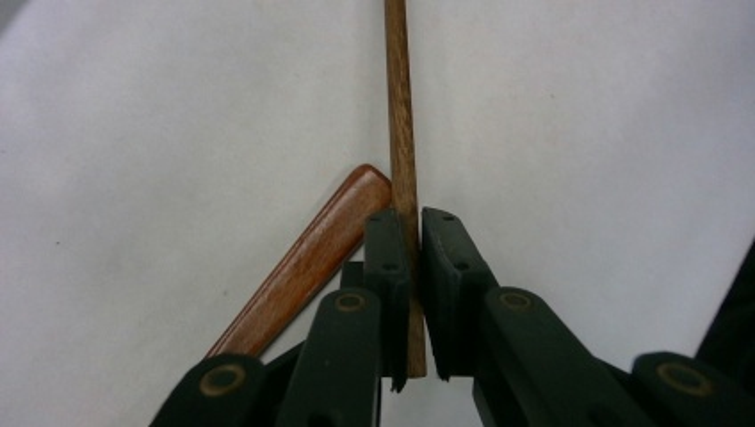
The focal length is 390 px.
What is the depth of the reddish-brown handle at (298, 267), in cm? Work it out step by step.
True span ≈ 1.5 cm
Edges: (284, 256), (321, 286)
Span in the image = sqrt((321 - 284)^2 + (286 - 256)^2) = 48 px
Depth = focal length * true span / span in the image = 390 * 1.5 / 48 = 12.2 cm
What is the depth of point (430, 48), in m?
0.128
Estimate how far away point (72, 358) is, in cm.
11.3
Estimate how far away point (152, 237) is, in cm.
11.7
